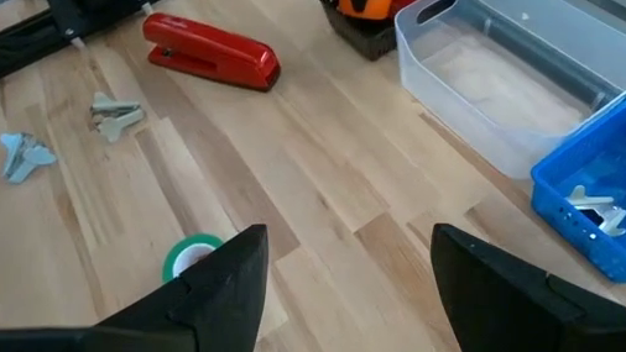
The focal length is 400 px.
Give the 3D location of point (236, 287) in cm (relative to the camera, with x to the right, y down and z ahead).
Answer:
(-1.4, 2.1, 7.6)

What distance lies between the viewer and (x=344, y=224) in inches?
14.83

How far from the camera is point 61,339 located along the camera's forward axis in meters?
0.035

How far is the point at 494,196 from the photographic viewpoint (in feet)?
1.211

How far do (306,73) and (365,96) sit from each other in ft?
0.268

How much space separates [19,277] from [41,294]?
0.118 ft

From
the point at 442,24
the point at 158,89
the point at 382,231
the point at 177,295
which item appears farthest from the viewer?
the point at 158,89

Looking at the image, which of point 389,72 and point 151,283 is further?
point 389,72

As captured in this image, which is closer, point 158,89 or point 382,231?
point 382,231

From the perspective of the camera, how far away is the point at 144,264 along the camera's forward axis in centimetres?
38.4

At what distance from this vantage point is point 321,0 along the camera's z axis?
467 millimetres

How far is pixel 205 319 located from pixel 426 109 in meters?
0.405

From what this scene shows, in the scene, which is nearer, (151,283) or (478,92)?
(151,283)

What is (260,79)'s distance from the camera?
0.457m

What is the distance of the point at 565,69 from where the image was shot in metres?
0.409

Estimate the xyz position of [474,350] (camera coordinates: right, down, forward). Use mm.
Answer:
(34, 37, 84)

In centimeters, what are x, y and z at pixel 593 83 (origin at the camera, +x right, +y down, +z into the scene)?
(28.1, -9.3, 39.2)

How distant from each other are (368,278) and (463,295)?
269 millimetres

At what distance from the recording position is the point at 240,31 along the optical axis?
1.761ft

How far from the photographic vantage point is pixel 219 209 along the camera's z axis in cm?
40.3

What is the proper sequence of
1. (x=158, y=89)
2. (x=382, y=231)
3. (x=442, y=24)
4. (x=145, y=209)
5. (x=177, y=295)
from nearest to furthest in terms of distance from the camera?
1. (x=177, y=295)
2. (x=382, y=231)
3. (x=145, y=209)
4. (x=442, y=24)
5. (x=158, y=89)

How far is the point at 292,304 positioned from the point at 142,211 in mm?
188

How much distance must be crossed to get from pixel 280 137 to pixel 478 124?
7.95 inches
